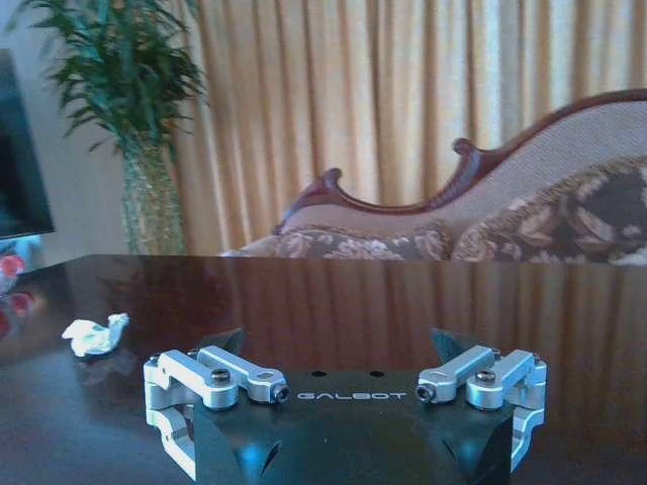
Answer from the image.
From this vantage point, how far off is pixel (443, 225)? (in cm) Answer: 152.1 centimeters, roughly.
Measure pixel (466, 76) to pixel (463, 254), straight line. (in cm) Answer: ~107.2 centimeters
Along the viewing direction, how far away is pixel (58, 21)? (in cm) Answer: It's 183.3 centimeters away.
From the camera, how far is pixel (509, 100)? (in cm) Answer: 190.4 centimeters, roughly.
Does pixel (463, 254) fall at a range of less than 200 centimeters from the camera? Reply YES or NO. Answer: YES
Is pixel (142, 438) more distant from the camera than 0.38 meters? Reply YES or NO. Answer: NO
